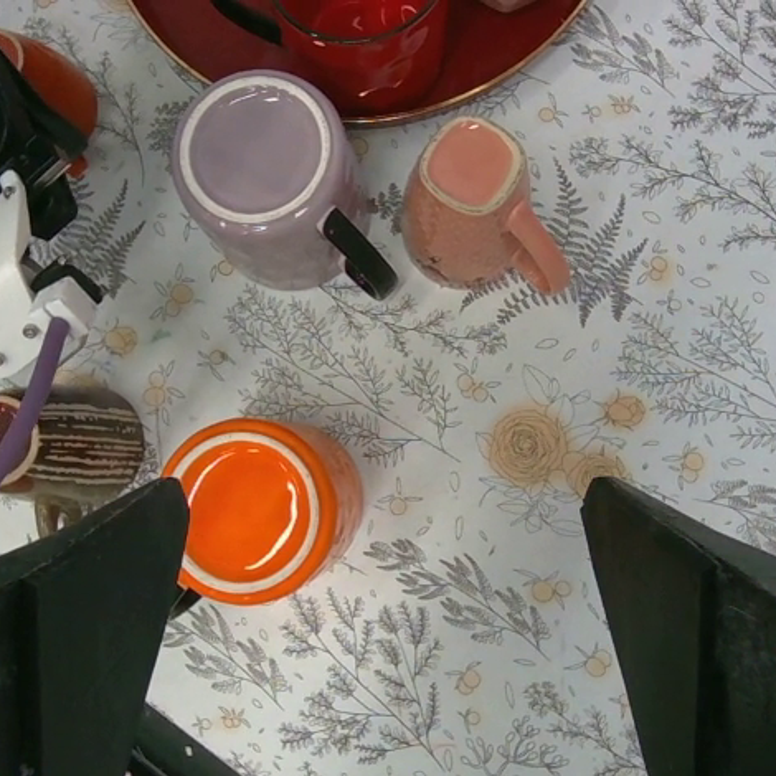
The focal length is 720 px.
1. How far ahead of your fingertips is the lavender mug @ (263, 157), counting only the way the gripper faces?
The remaining forward travel before the fingers are even with the lavender mug @ (263, 157) is 8.4 inches.
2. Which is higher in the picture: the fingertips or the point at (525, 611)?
In the picture, the fingertips appear higher than the point at (525, 611).
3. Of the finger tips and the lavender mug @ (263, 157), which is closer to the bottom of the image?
The finger tips are closer to the bottom edge than the lavender mug @ (263, 157).
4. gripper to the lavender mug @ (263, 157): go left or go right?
With respect to the fingers, the lavender mug @ (263, 157) is located on the left.
